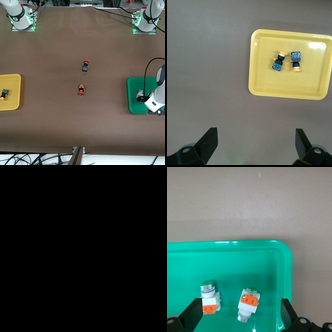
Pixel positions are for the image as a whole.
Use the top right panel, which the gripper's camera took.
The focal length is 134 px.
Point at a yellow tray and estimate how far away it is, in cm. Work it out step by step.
Pixel: (259, 68)
Edges: (250, 61), (331, 68)
Size in the image = sqrt((331 - 250)**2 + (68 - 61)**2) = 81 px
True size ~ 33.3 cm
Distance from the camera = focal length * true size / size in the image = 134 * 33.3 / 81 = 55.1 cm
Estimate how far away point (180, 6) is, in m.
0.513
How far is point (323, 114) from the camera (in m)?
0.605
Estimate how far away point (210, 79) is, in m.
0.574
